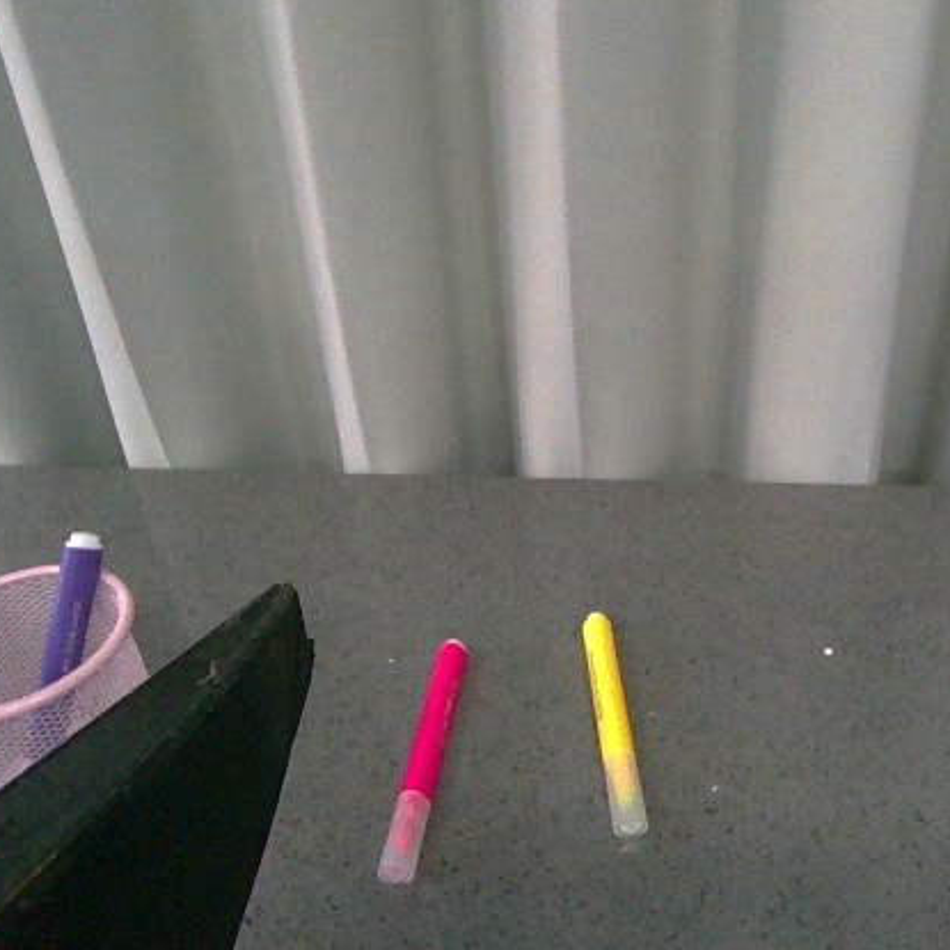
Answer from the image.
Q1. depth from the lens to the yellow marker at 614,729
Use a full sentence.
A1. The distance between the lens and the yellow marker at 614,729 is 43.6 cm.

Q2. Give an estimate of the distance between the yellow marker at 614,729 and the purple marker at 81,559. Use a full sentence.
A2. Going straight from the yellow marker at 614,729 to the purple marker at 81,559 covers 25.0 cm.

